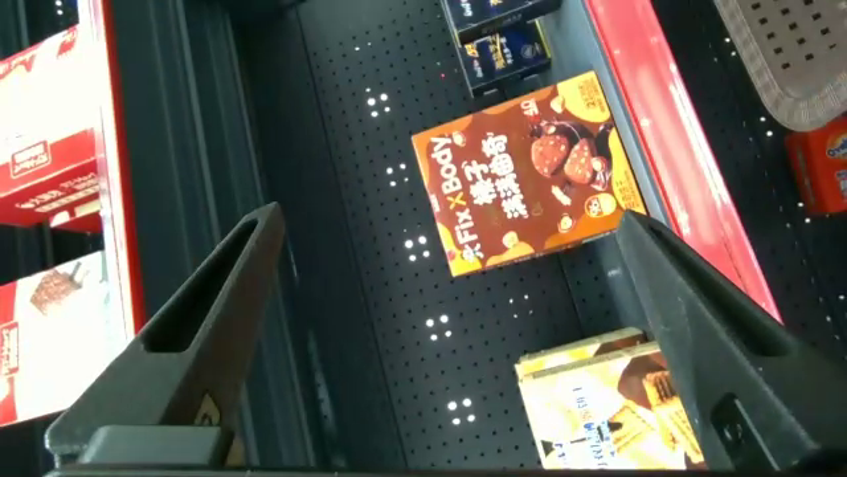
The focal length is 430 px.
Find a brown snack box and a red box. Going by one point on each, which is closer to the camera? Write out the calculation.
Brown snack box: pixel (531, 172), depth: about 37.3 cm
Red box: pixel (48, 119), depth: about 48.6 cm
Depths: 37.3 < 48.6
Closer to the camera: brown snack box
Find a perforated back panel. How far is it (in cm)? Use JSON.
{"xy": [371, 265], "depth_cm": 62.8}
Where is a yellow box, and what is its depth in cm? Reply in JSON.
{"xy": [609, 411], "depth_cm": 35.3}
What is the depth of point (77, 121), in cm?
47.5
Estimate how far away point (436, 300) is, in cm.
60.3
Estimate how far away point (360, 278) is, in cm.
63.0
